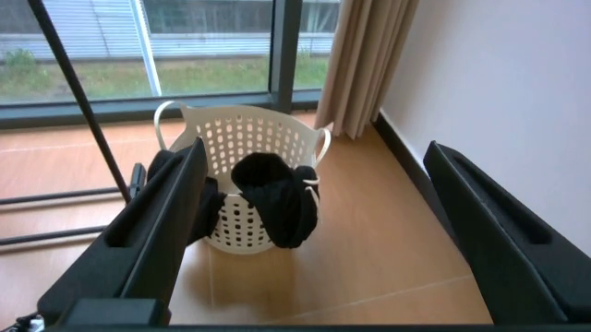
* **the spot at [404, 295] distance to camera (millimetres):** 821
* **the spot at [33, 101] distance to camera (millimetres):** 1155
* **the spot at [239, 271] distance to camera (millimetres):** 835
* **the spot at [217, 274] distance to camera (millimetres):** 822
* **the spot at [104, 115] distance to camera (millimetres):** 1176
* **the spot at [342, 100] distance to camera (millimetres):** 1165
